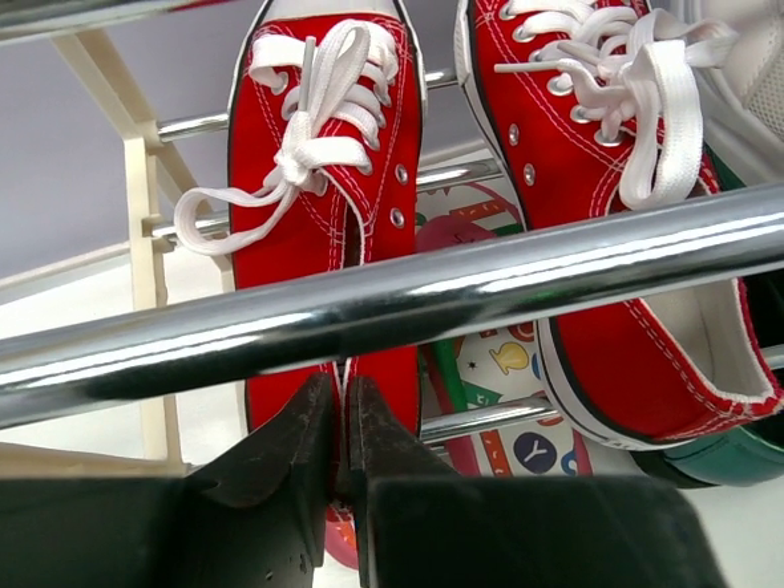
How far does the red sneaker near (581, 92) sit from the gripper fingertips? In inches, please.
5.0in

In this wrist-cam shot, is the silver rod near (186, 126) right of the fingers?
no

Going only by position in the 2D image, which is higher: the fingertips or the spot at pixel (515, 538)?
the fingertips

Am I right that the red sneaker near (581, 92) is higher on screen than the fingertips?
yes

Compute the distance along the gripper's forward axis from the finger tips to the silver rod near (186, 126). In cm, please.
16.0cm

